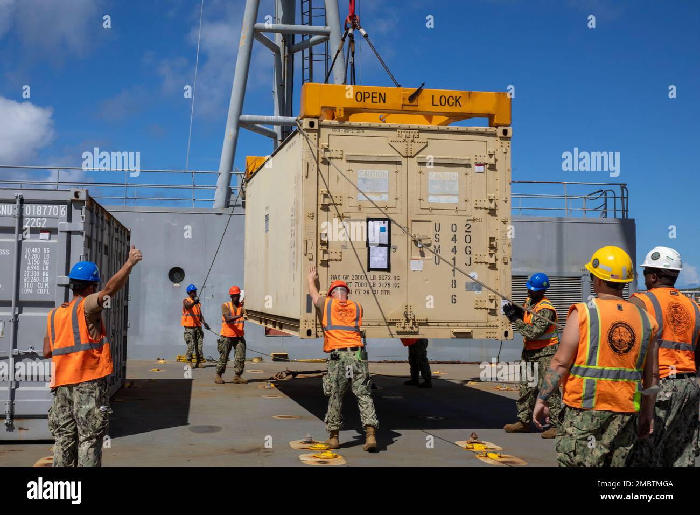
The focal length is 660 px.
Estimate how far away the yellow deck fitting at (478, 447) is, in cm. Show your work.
Edge pixels: (465, 447), (488, 447)
Real span ≈ 27.4 cm
Span in pixels = 488 − 465 = 23 px
Depth = focal length × real span / span in pixels = 660 × 27.4 / 23 = 786.3 cm
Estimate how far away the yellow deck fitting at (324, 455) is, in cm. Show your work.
Edge pixels: (313, 455), (338, 455)
Real span ≈ 28.9 cm
Span in pixels = 338 − 313 = 25 px
Depth = focal length × real span / span in pixels = 660 × 28.9 / 25 = 763.0 cm
